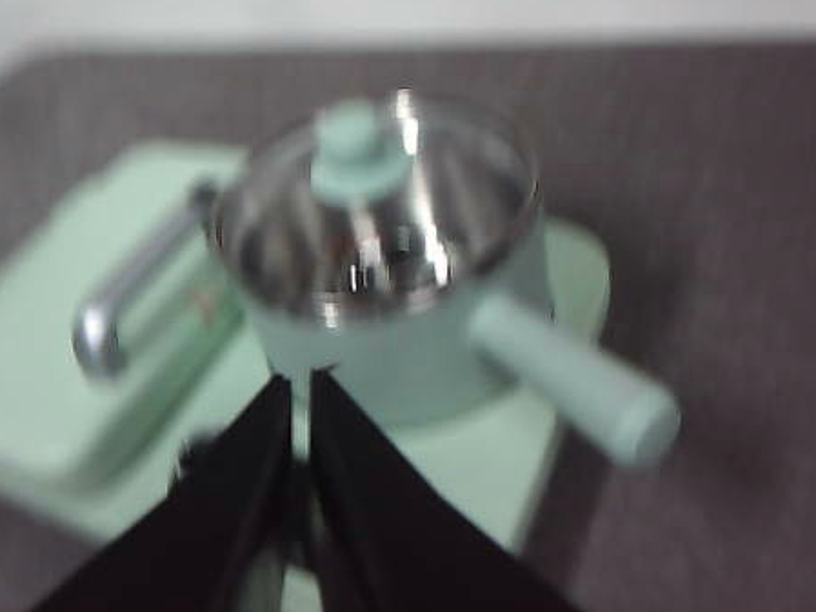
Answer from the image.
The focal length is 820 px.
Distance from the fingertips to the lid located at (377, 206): 25.0 cm.
